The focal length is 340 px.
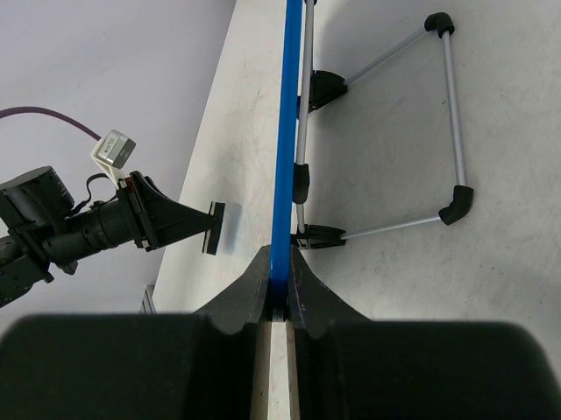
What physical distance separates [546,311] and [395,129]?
155 mm

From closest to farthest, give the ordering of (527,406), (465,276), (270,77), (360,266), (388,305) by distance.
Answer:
(527,406) < (465,276) < (388,305) < (360,266) < (270,77)

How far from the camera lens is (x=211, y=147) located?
642 mm

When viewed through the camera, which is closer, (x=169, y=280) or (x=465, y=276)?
(x=465, y=276)

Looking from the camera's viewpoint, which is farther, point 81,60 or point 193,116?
point 193,116

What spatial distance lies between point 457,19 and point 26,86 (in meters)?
0.720

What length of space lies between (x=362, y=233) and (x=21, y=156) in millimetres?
695

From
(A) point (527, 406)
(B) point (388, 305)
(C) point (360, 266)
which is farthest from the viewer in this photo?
(C) point (360, 266)

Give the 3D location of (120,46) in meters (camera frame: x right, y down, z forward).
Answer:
(-0.322, -0.337, 0.678)

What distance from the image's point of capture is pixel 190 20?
724mm

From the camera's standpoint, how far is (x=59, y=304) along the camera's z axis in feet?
2.505

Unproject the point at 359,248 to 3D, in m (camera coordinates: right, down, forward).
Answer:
(0.062, 0.026, 0.270)

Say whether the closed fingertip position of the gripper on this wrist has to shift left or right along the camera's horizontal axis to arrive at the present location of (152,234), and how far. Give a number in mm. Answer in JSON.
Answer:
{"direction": "left", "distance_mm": 154}

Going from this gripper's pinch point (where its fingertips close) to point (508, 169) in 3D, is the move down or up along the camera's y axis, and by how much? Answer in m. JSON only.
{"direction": "up", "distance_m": 0.043}

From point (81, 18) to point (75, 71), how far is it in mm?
96

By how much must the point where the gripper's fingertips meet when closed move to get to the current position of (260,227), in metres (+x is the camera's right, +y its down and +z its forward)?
(-0.024, -0.001, 0.267)

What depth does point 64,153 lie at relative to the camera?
68.4cm

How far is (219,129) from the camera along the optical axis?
0.628m

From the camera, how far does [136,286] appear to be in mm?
837

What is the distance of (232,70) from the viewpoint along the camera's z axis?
63.7 cm

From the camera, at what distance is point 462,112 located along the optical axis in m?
0.217

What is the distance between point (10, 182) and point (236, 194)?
0.265 meters

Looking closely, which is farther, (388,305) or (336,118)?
(336,118)

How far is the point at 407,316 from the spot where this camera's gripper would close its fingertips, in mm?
121

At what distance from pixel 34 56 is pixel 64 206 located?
41.1 centimetres

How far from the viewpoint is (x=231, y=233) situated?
48.4 centimetres

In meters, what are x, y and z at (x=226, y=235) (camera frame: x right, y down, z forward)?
(-0.080, 0.031, 0.501)
